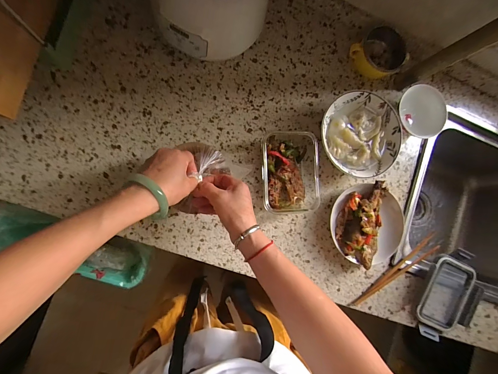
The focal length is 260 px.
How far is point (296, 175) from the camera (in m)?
0.490
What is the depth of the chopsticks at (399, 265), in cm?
57.0
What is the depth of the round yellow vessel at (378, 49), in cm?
56.1
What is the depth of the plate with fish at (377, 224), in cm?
54.5
